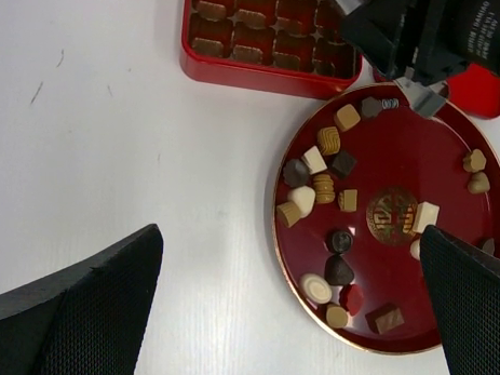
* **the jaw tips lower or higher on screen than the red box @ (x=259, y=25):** Lower
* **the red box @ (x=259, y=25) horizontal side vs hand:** Left
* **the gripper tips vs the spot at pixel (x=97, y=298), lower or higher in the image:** Higher
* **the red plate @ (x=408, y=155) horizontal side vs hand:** Right
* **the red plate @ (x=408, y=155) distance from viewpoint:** 510 millimeters
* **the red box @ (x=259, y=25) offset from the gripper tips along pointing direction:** 357 millimeters
